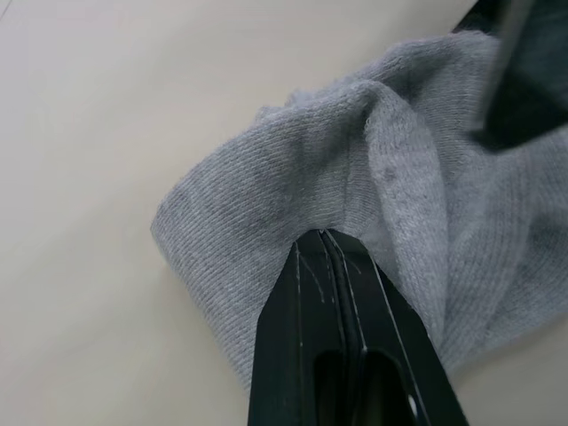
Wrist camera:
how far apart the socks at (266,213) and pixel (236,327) About 2.9cm
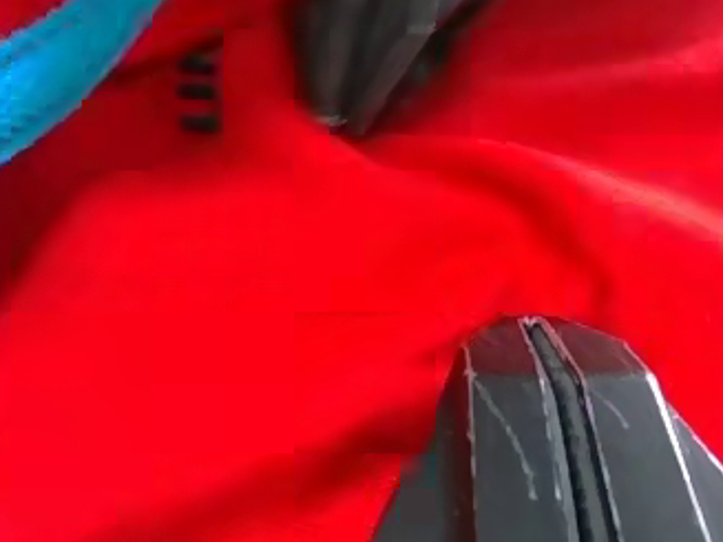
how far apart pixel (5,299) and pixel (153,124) About 2.8cm
